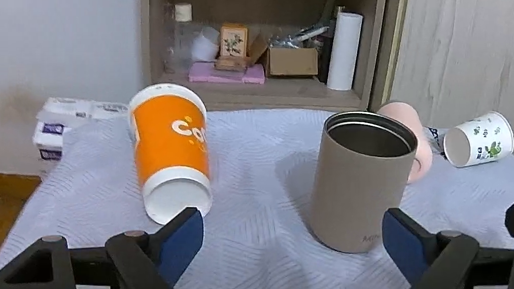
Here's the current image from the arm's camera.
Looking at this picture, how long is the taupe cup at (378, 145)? 116 millimetres
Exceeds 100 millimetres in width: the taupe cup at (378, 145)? no
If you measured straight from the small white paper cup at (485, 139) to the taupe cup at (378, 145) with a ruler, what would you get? 216 millimetres
